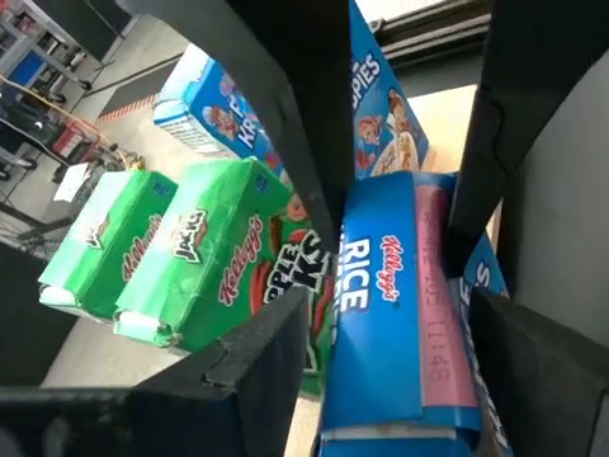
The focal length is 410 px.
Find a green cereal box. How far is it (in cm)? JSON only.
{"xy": [88, 273], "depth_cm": 18.0}
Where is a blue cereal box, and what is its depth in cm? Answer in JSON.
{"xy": [390, 135], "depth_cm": 24.4}
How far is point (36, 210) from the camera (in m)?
3.145
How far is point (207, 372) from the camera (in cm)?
6.2
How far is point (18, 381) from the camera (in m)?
1.918
